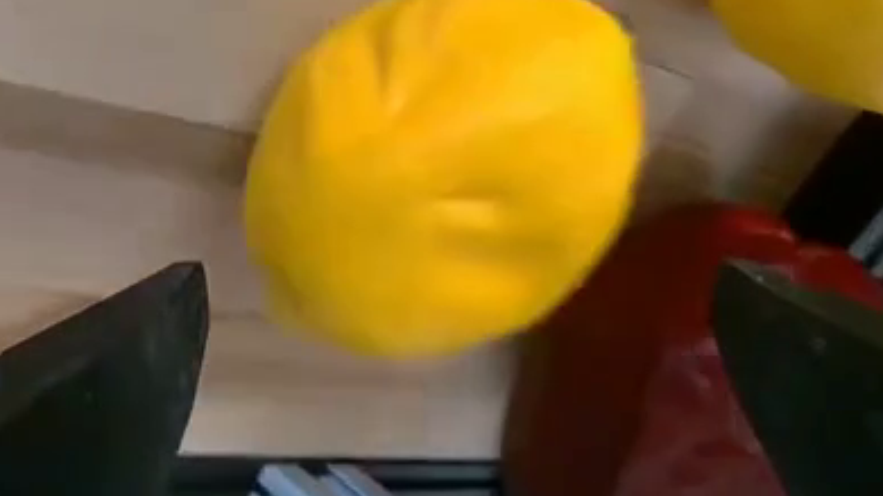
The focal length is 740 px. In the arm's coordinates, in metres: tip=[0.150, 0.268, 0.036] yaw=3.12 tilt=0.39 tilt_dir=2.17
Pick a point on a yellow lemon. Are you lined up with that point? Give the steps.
Yellow lemon: at (447, 166)
Where the gripper would land: (472, 283)
Error right in the picture ≈ -0.004 m
Error up in the picture ≈ 0.022 m
Picture right, in the arm's axes = (cos(yaw), sin(yaw)) = (cos(3.12), sin(3.12)) = (-1.000, 0.022)
Picture up, in the arm's axes = (-sin(yaw), cos(yaw)) = (-0.022, -1.000)
Move = error right × picture right + error up × picture up = -0.004 × (-1.000, 0.022) + 0.022 × (-0.022, -1.000) = (0.004, -0.022) m
New position = tip + move = (0.150, 0.268) + (0.004, -0.022) = (0.154, 0.246) m
Distance to move = √(0.004² + (-0.022)²) = 0.022 m
Lined up (within 0.02 m)? 0.022 ≥ 0.02, so no
